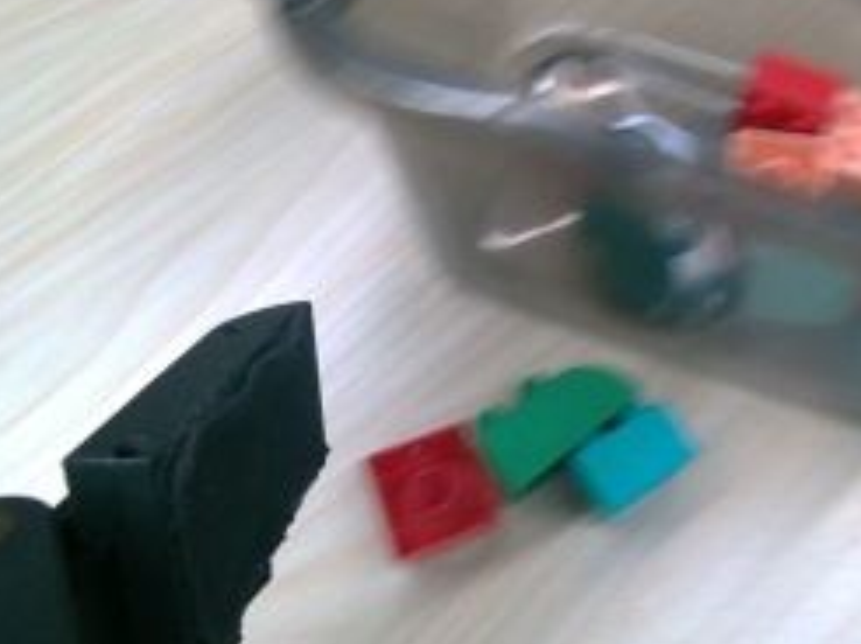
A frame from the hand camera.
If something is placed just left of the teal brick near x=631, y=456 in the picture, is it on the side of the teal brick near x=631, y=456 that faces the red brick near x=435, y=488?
Yes
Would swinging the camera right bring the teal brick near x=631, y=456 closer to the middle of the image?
Yes
